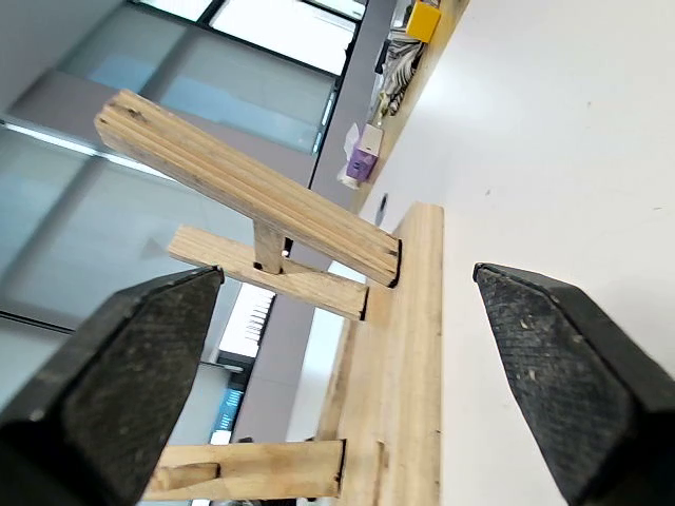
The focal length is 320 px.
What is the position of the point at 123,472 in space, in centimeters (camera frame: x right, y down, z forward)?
(-4.1, 3.9, 6.0)

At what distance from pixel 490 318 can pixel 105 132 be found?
0.23m

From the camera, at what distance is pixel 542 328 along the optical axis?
0.221 feet

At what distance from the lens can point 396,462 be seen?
0.17 metres

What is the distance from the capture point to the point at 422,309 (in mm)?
208

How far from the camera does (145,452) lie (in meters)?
0.07

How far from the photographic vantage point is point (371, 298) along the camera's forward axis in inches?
11.77

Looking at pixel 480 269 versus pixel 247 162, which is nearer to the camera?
pixel 480 269

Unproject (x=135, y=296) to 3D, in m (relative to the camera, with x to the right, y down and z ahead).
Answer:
(-0.043, 0.007, 0.066)

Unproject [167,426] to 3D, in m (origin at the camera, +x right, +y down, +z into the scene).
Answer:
(-0.040, 0.037, 0.072)

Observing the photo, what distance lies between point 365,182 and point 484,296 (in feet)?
2.59

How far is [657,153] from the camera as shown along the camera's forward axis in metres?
0.10

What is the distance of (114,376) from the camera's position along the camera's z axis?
5.8cm

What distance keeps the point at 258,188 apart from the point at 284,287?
0.11m

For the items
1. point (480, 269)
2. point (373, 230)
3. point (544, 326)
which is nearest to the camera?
point (544, 326)

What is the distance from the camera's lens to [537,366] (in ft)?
0.23

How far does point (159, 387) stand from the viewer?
0.07 m

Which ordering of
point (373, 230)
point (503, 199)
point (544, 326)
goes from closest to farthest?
point (544, 326) → point (503, 199) → point (373, 230)

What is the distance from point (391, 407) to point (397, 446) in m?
0.02

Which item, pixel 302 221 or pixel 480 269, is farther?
pixel 302 221

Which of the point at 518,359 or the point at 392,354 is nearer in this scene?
the point at 518,359

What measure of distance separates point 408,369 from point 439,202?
13.8 cm

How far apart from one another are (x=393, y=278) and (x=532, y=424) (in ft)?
0.56
